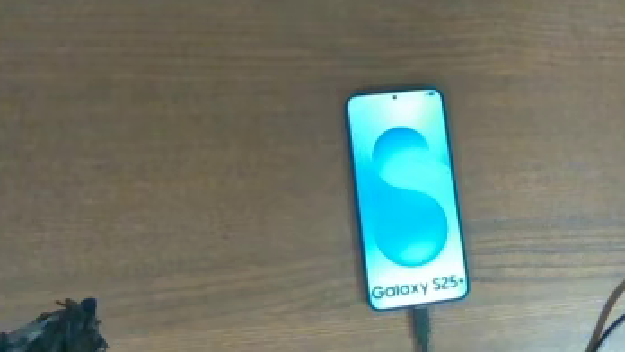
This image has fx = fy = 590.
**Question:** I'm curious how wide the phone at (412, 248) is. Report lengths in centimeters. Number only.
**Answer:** 7.3

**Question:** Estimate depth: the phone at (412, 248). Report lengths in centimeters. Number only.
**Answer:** 42.7

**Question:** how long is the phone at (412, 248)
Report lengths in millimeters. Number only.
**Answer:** 157

